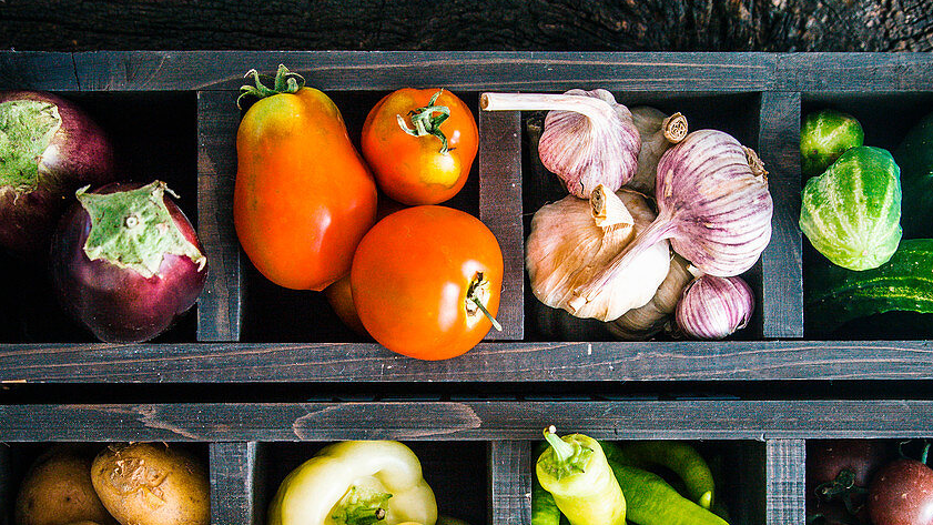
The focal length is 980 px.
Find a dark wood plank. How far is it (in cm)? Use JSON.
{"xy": [784, 218], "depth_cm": 43.5}
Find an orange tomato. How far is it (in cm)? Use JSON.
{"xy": [298, 185], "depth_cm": 40.1}
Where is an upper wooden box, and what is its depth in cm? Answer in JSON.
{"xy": [510, 187], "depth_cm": 43.0}
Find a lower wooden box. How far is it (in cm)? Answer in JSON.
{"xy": [499, 503], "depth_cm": 43.5}
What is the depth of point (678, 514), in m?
0.442
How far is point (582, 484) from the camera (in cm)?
40.7
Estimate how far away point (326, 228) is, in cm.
40.7
